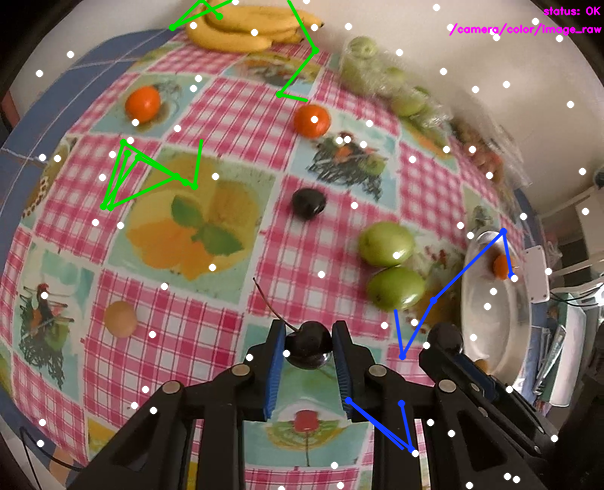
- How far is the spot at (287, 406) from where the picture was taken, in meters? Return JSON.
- {"answer_m": 0.148}
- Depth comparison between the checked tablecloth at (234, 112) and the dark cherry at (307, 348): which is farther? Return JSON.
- {"answer": "checked tablecloth"}
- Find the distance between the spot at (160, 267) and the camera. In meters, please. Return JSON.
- {"answer_m": 0.146}
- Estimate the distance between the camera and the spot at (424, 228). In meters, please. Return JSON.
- {"answer_m": 0.231}
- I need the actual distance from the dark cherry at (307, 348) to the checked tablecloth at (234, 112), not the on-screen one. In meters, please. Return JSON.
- {"answer_m": 0.231}
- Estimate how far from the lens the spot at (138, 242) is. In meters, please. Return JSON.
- {"answer_m": 0.144}
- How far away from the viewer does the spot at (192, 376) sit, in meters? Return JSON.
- {"answer_m": 0.135}
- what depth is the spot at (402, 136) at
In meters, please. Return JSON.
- {"answer_m": 0.262}
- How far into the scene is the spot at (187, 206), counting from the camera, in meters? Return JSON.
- {"answer_m": 0.162}
